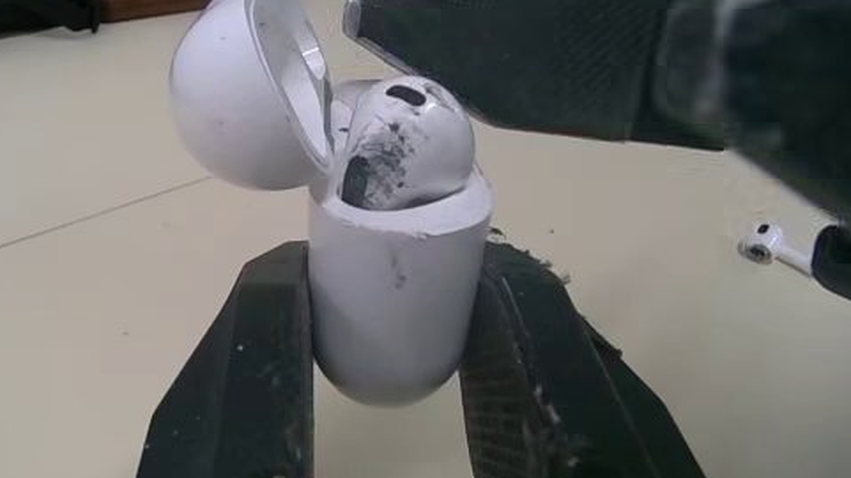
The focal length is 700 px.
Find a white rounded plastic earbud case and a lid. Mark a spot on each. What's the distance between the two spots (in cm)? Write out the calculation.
White rounded plastic earbud case: at (395, 268), depth ≈ 7.2 cm
Lid: at (250, 82), depth ≈ 6.7 cm
Offset in the image plane ≈ 2.3 cm
Depth offset = 7.2 − 6.7 = 0.5 cm
Total distance = √(offset in the image plane² + depth offset²) = √(2.3² + 0.5²) = 2.4 cm
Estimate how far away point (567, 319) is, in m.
0.071
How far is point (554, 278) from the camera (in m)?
0.077
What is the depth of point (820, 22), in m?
0.074
